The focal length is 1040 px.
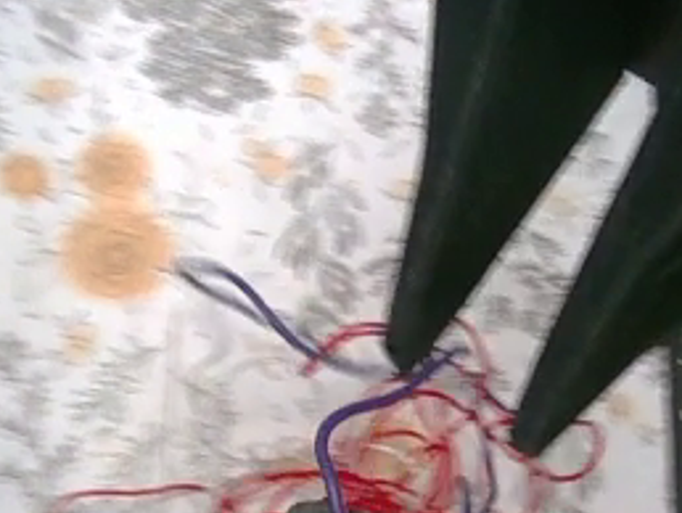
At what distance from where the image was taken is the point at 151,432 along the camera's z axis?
0.41 meters

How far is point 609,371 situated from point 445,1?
0.07 meters

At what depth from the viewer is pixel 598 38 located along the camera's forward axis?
0.19 meters

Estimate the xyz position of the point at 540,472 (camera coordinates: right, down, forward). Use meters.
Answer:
(0.081, 0.087, 0.410)

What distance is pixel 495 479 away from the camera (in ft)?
1.34

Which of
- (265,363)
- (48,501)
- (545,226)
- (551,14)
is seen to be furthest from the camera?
(545,226)

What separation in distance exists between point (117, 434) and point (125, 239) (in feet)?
0.28

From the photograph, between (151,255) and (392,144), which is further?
(392,144)

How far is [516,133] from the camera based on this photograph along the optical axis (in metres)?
0.18

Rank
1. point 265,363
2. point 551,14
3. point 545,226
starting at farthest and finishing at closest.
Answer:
point 545,226 > point 265,363 > point 551,14

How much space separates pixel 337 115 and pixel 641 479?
0.21 metres

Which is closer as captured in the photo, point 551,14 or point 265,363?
point 551,14

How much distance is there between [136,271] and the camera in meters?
0.44

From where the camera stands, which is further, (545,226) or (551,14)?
(545,226)

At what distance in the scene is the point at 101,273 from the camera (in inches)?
17.16

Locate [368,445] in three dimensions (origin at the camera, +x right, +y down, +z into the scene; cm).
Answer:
(1.1, 7.5, 40.9)

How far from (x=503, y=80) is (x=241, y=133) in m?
0.31

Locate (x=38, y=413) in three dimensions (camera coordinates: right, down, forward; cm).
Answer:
(-11.9, 6.2, 40.4)

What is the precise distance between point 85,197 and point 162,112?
54 millimetres

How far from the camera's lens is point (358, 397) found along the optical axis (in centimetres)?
41.9

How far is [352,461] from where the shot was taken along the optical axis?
0.41 meters

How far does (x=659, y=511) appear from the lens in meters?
0.41

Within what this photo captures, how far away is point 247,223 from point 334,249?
3.9 centimetres
